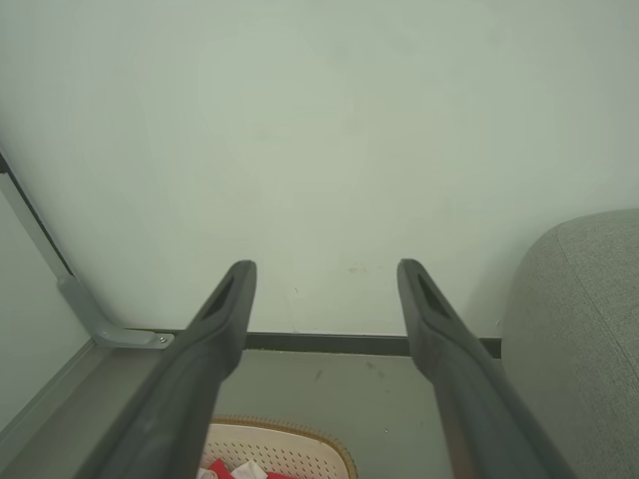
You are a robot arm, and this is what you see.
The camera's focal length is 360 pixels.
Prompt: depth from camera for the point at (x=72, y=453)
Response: about 26.1 inches

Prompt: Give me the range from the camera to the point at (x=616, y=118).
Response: about 16.1 inches

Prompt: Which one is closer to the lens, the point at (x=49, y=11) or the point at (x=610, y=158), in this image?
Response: the point at (x=610, y=158)

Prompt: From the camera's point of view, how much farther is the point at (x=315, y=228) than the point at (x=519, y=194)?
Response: about 4.8 inches

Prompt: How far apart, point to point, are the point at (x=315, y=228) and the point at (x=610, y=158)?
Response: about 16.7 inches

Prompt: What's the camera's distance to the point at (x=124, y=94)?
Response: about 22.8 inches

